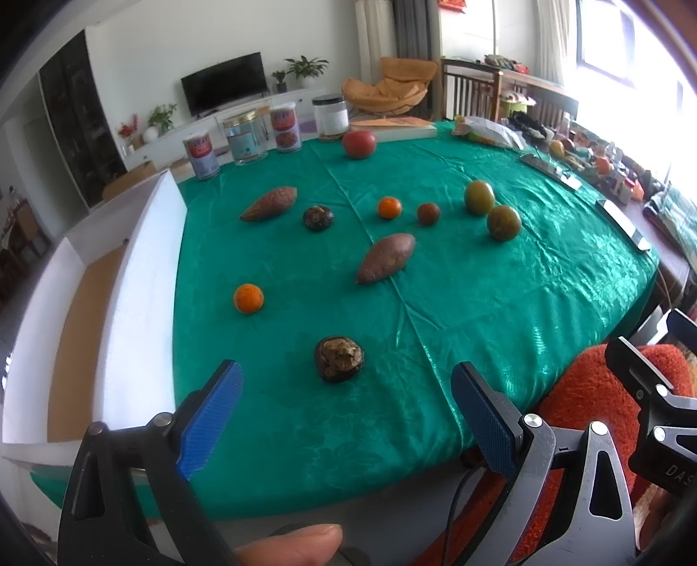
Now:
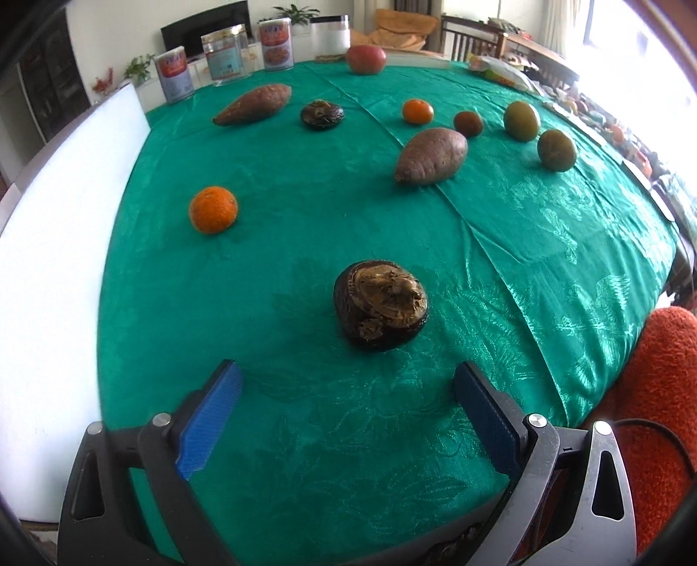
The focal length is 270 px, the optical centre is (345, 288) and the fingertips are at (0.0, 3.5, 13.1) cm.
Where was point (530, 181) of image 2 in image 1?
[472, 258]
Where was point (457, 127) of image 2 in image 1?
[418, 219]
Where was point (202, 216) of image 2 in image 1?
[243, 304]
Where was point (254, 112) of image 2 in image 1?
[270, 212]
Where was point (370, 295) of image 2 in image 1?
[329, 355]
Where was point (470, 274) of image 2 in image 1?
[399, 340]
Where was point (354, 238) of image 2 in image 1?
[331, 320]
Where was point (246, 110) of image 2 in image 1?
[264, 211]
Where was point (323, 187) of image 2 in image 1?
[316, 283]
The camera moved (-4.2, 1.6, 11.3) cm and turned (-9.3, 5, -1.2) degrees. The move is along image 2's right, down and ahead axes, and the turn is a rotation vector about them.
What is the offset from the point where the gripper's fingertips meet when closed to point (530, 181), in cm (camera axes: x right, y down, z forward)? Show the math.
Match in image 1: (472, 258)
Lens distortion: too large to triangulate
Depth ≈ 19.1 cm
Right of the camera ≈ 17.2 cm
Down from the camera ≈ -9.9 cm
From the fingertips = (right, down, depth) - fingertips = (17.2, -9.9, 19.1) - (0.0, 3.5, 13.1) = (17.2, -13.4, 6.0) cm
If I closed now, would that point be between the fingertips? no
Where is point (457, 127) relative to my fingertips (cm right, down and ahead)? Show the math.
Match in image 1: (418, 219)
Lens distortion: too large to triangulate
Depth ≈ 22.3 cm
Right of the camera ≈ 11.5 cm
Down from the camera ≈ -16.5 cm
From the fingertips = (right, down, depth) - fingertips = (11.5, -16.5, 22.3) - (0.0, 3.5, 13.1) = (11.5, -20.0, 9.2) cm
If I closed now, would that point be between the fingertips? no
